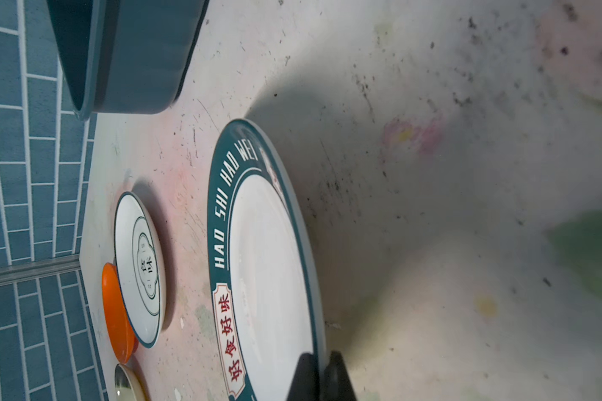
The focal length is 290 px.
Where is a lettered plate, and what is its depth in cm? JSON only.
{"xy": [139, 261], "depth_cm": 38.4}
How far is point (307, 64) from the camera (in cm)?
16.0
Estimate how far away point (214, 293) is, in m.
0.23
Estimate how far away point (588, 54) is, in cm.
8.5
